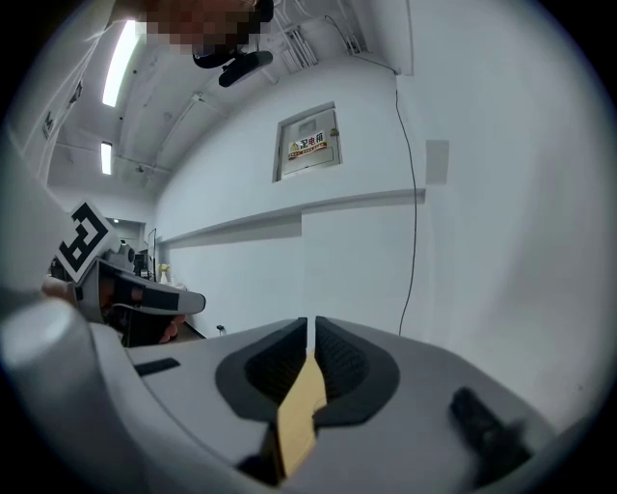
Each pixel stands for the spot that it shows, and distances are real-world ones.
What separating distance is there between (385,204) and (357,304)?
0.52m

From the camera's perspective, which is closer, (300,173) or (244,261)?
(300,173)

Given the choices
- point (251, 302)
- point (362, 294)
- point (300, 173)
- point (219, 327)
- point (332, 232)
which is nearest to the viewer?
point (362, 294)

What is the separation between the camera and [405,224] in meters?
0.62

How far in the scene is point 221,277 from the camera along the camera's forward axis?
133.7 cm

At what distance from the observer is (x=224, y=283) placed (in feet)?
4.31

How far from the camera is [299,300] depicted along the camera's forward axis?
94.5 cm

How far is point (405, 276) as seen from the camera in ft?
1.99

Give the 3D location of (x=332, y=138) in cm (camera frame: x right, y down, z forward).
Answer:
(13.2, -67.4, 79.6)

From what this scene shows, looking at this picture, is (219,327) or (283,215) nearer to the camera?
(283,215)

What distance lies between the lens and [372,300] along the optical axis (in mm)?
664

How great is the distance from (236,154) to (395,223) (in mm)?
1431

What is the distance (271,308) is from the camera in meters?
1.04

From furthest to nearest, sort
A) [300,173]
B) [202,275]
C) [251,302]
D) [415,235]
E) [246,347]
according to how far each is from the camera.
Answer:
1. [202,275]
2. [251,302]
3. [300,173]
4. [415,235]
5. [246,347]

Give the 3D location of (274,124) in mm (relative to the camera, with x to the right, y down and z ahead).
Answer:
(-305, -993, 983)

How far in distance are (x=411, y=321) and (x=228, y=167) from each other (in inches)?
70.47

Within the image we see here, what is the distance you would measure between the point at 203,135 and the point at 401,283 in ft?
10.16

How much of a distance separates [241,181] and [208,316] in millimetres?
1584

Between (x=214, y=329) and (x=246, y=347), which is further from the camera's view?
(x=214, y=329)

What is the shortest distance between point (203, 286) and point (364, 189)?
192.8 cm

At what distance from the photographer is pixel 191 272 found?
1670mm

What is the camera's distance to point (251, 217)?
1.03 meters

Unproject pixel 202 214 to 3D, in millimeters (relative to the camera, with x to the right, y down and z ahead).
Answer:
(-1146, -322, 1319)
